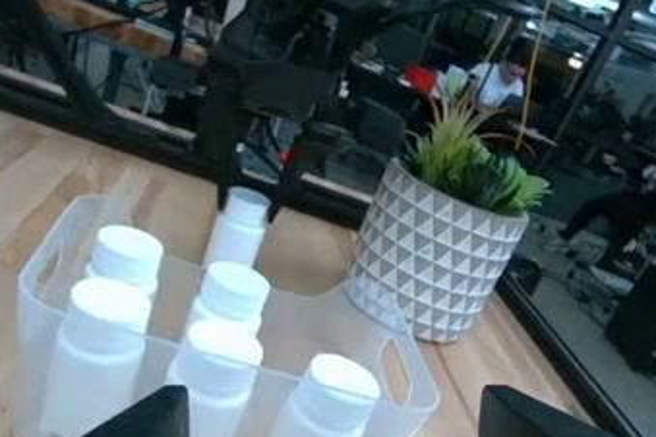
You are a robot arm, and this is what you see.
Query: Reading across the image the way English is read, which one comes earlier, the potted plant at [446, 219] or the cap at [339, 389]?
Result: the cap
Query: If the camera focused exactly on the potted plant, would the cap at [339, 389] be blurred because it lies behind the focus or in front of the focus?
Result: in front of the focus
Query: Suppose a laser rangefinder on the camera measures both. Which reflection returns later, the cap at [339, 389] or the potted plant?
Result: the potted plant
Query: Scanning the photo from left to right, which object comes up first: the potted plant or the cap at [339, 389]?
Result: the cap
